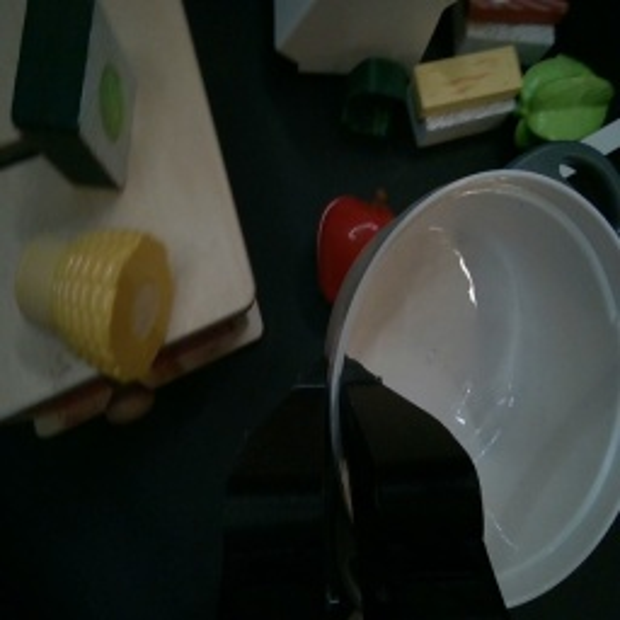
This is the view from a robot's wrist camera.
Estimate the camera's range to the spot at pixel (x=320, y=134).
around 238 mm
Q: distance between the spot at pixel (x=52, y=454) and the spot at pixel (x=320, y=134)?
around 209 mm
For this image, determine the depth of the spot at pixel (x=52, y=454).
around 209 mm
